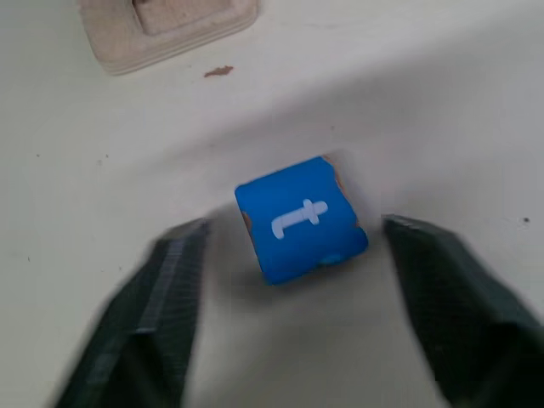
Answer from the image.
(1) What's the camera depth reading for the spot at (230, 178)? Tell me briefly.
Solution: 4.4 in from the camera.
(2) Estimate the real-world distance between the spot at (230, 178) and the spot at (170, 194). Tell me briefly.
Solution: I get 0.8 in.
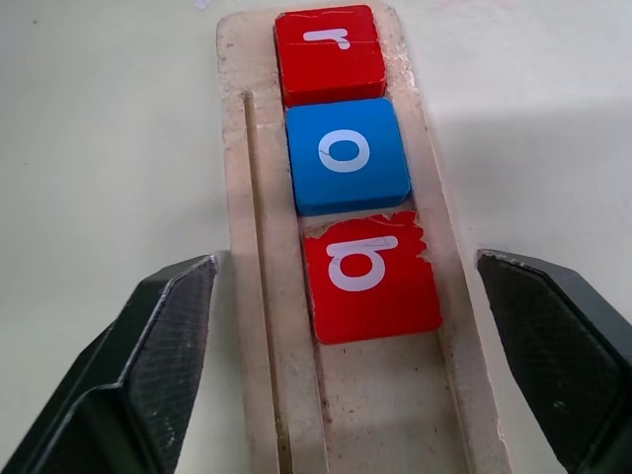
(3) What's the camera depth reading for the spot at (274, 125)? Tell me briefly.
Solution: 4.7 in from the camera.
(4) Estimate the real-world distance between the spot at (274, 125) and the spot at (499, 82). Tell me briefly.
Solution: I get 3.0 in.
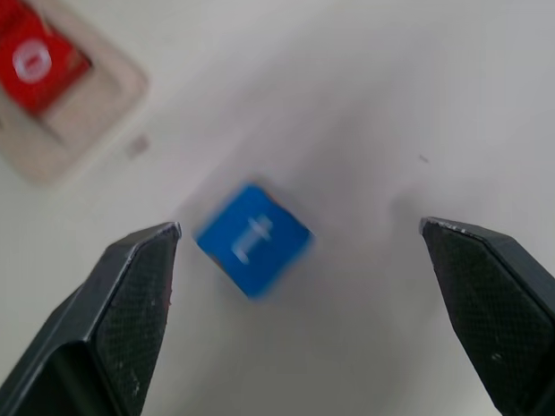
(5) What's the camera depth reading for the spot at (120, 270)? Tell me briefly.
Solution: 2.6 in from the camera.
(6) Estimate the real-world distance between the spot at (35, 35) and the spot at (9, 145). Tell me briefly.
Solution: I get 1.9 in.
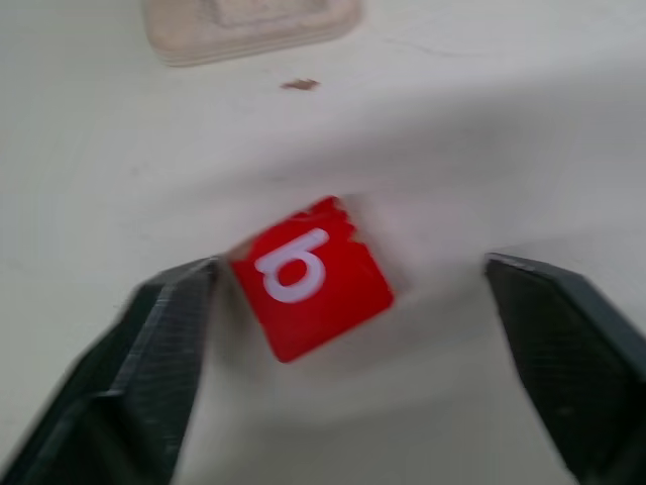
(7) What's the camera depth reading for the spot at (521, 257)? Tell me briefly.
Solution: 4.0 in from the camera.
(8) Estimate the real-world distance between the spot at (521, 257) and the spot at (237, 89). Tell me briefly.
Solution: I get 3.6 in.
